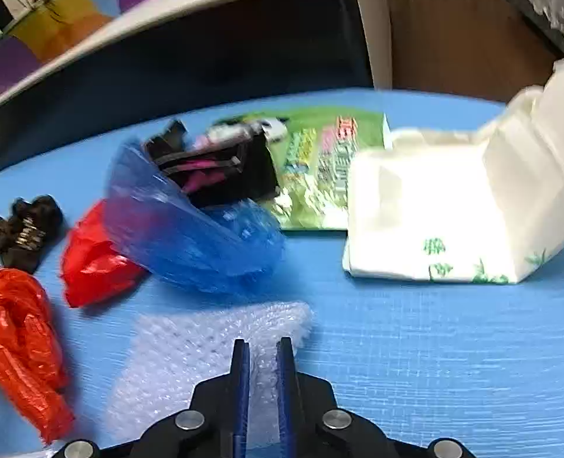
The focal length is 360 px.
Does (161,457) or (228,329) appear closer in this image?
(161,457)

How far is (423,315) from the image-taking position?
139 millimetres

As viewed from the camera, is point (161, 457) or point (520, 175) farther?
point (520, 175)

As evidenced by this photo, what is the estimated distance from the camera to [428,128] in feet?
0.691

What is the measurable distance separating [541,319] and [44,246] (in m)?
0.331

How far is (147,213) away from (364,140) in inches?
5.22

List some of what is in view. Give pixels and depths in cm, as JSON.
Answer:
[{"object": "bubble wrap", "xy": [197, 348], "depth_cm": 14.0}, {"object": "blue worktop", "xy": [466, 378], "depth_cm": 11.7}]

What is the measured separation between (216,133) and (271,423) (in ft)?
0.591

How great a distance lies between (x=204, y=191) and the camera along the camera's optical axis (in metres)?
0.180

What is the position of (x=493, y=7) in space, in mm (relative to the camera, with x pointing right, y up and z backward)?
(939, 1005, -1166)

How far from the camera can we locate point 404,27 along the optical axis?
1121 mm

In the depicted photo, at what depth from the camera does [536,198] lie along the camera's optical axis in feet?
0.413

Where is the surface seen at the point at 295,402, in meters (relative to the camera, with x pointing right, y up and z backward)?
(0.004, -0.043, -0.082)

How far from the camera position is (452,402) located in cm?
11.3

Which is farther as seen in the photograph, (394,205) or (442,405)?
(394,205)

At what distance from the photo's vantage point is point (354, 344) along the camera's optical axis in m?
0.139

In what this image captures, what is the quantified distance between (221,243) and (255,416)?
64 mm

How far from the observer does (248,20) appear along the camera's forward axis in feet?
0.740
